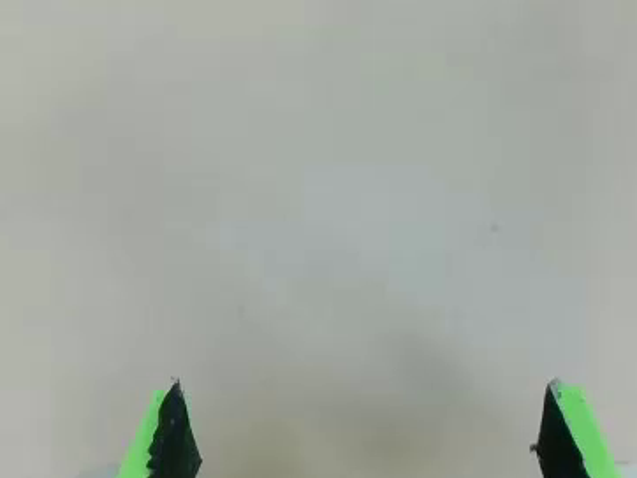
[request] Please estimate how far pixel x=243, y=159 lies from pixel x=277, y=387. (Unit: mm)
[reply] 92mm
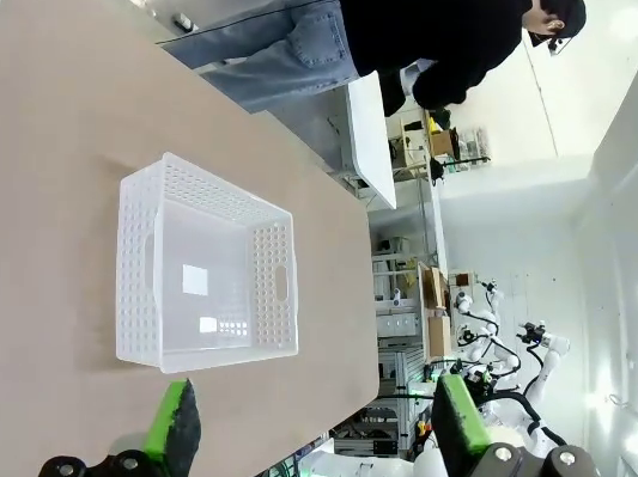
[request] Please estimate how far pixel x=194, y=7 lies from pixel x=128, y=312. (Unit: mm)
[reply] 1917mm
